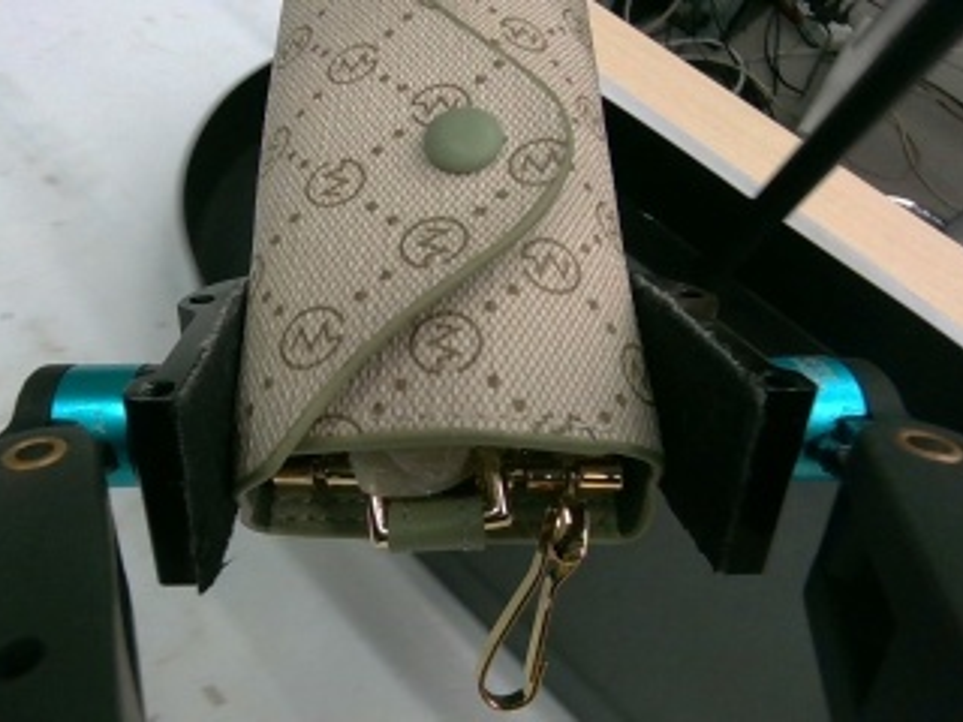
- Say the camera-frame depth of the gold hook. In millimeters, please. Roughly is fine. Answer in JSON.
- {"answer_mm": 90}
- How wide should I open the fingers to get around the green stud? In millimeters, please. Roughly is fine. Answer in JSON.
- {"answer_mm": 11}
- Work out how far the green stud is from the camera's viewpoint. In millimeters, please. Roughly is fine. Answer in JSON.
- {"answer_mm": 94}
